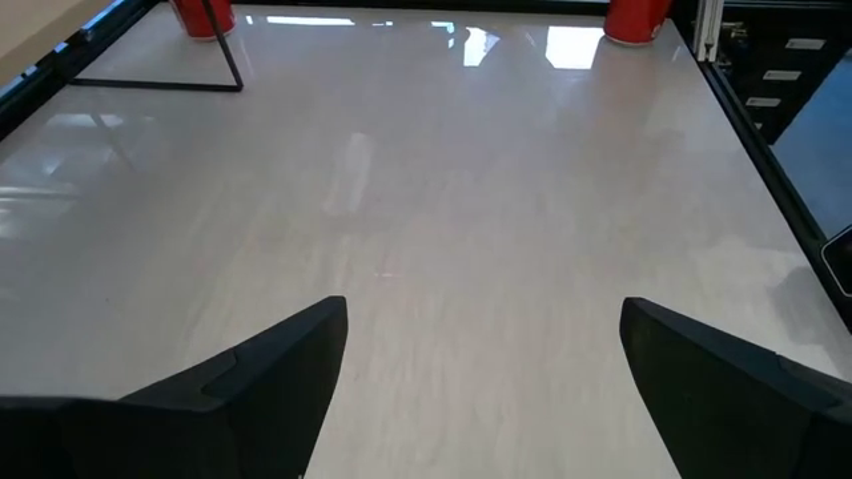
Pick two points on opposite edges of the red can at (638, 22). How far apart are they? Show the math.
Real span ≈ 6.5 cm
Opposite edges: (605, 22), (662, 22)
Span in pixels = 662 − 605 = 57 px
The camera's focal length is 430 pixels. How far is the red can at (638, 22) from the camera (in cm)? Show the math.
Distance from the camera = focal length × real span / span in pixels = 430 × 6.5 / 57 = 49.0 cm
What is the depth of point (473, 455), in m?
0.243
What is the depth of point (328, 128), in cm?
42.9
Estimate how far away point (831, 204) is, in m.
1.542
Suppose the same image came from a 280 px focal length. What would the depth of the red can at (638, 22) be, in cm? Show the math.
Distance from the camera = focal length × real span / span in pixels = 280 × 6.5 / 57 = 31.9 cm
